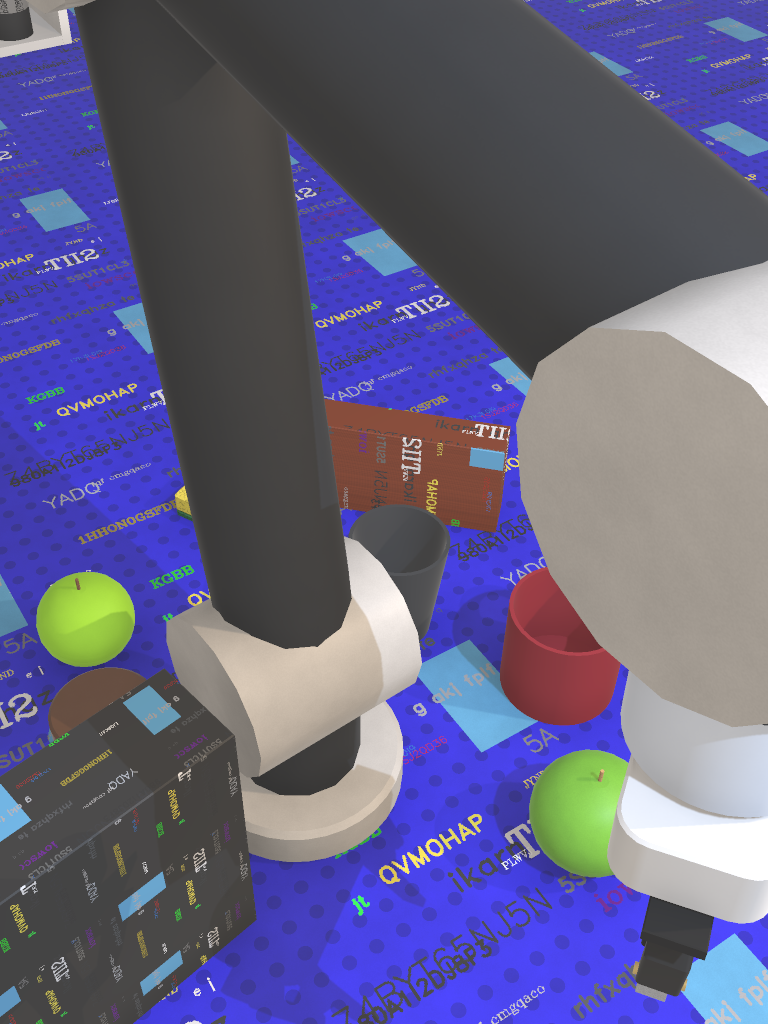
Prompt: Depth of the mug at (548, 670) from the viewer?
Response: 80.7 centimetres

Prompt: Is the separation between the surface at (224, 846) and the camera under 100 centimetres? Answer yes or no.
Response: yes

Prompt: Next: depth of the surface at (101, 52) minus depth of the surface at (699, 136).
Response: -107.6 centimetres

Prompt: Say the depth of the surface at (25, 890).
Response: 53.3 centimetres

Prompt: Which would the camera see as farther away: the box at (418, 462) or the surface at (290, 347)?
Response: the box at (418, 462)

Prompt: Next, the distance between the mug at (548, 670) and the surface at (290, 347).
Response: 34.5 centimetres

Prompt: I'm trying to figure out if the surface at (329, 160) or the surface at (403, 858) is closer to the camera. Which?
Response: the surface at (329, 160)

